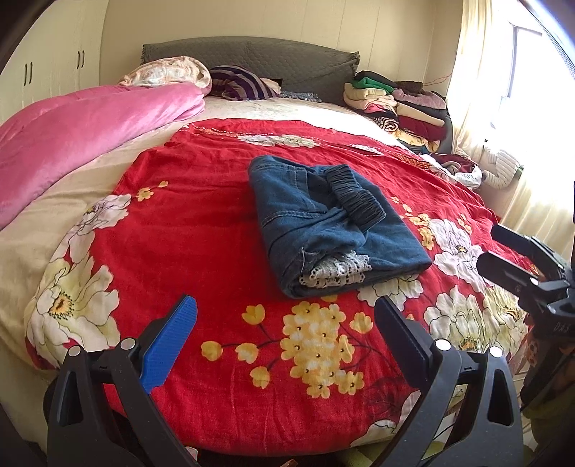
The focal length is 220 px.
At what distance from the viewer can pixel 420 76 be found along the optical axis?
172.9 cm

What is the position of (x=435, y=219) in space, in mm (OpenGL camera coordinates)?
(264, 31, -323)

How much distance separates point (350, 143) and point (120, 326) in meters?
0.705

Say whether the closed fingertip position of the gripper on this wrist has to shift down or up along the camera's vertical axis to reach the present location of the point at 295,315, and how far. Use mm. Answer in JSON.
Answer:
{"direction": "down", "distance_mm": 30}

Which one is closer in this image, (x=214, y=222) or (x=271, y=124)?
(x=214, y=222)

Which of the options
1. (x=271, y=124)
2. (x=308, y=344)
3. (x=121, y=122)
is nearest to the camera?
(x=308, y=344)

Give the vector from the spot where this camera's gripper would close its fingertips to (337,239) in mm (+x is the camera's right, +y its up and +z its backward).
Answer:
(40, 33, -35)

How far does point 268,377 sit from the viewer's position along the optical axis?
140mm

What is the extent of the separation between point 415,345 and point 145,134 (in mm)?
781

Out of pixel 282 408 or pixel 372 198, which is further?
pixel 372 198

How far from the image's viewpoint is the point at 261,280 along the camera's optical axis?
0.195 metres

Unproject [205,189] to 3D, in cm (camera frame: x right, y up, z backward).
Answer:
(-11.3, 6.7, -29.3)

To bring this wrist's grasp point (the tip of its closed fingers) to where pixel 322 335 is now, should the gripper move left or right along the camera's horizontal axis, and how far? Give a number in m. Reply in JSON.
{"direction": "right", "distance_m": 0.031}

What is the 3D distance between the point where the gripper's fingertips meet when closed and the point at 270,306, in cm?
5.5

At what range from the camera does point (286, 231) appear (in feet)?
0.587

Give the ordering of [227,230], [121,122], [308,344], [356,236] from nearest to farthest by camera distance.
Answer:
[308,344] < [356,236] < [227,230] < [121,122]

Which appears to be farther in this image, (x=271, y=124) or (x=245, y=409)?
(x=271, y=124)

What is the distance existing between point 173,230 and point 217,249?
0.060 m

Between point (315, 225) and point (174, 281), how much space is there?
0.133 meters

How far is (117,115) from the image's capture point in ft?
1.372

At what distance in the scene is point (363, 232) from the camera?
210 mm

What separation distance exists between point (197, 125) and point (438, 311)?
70.1cm

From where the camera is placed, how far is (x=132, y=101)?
0.467m

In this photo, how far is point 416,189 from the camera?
43.7cm

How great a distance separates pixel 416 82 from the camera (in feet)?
4.413

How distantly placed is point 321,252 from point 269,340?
0.272 feet

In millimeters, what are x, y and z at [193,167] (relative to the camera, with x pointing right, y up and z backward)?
(-152, 115, -329)
